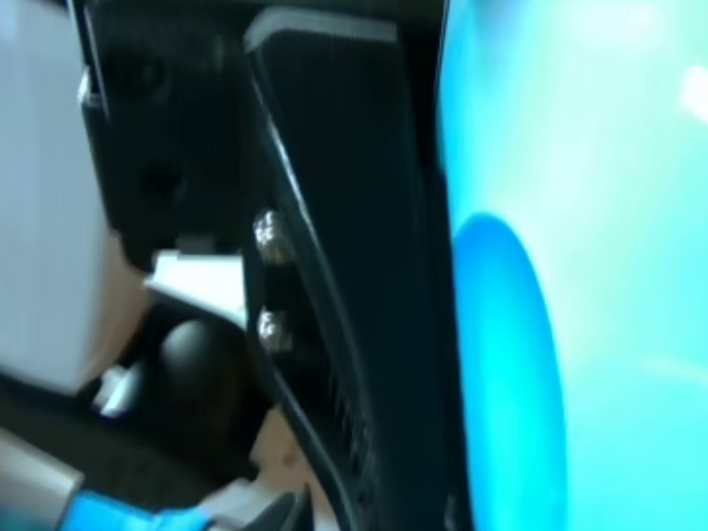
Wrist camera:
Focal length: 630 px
Input: What distance separates pixel [92, 265] from pixel [125, 88]? I need it in millimetres. Leave out the unit.
Output: 166
Input: What distance is pixel [368, 129] from the camera at? I need it in millimetres. Leave out the unit.
Output: 74
Input: pixel [298, 16] further from lens than pixel [158, 436]
(yes/no)
Output: no
Input: Could you estimate how far pixel [6, 125] is from the camera? I need it in millimetres. Leave out the unit.
Output: 212
Input: Could you tell me how far apart pixel [430, 148] and pixel [298, 16] really are? I need it in millimetres. Leave out the unit.
Output: 23
